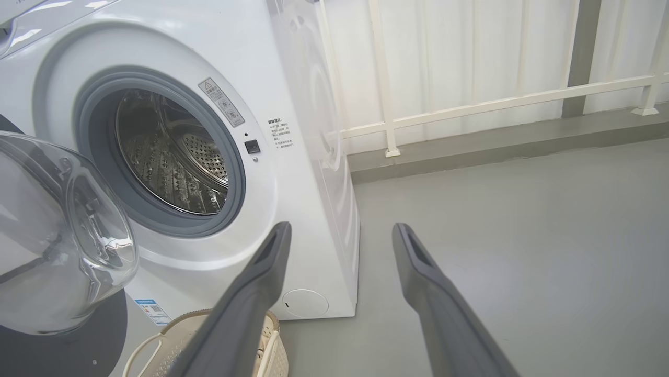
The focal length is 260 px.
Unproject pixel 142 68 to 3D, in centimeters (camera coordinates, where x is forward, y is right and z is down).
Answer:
(38.7, -29.2, -18.6)

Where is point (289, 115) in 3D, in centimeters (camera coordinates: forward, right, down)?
(38.2, -6.4, -10.9)

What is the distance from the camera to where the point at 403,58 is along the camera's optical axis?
3.668 ft

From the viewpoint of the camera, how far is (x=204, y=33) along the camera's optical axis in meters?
0.34

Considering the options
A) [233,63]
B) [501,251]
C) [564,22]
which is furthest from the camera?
[564,22]

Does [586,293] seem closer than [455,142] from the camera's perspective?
Yes

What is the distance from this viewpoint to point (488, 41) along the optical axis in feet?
3.40

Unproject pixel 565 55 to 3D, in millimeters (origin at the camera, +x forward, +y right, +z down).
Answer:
(1014, 961, -552)

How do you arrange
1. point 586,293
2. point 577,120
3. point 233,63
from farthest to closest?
1. point 577,120
2. point 586,293
3. point 233,63

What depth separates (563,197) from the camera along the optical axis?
2.694 feet

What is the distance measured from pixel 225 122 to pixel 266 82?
106 mm

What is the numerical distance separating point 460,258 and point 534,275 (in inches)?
6.62

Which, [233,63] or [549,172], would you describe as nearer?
[233,63]

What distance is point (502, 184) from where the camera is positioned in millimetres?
978

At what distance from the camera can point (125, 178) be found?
54.1 cm

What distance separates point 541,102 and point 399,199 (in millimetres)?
776

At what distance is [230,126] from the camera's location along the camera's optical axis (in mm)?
420

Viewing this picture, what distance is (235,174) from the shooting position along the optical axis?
1.512 feet

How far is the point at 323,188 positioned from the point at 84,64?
432 mm

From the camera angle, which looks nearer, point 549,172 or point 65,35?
point 65,35

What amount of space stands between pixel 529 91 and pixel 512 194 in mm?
541

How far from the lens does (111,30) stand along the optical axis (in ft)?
1.17

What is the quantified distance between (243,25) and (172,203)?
442mm
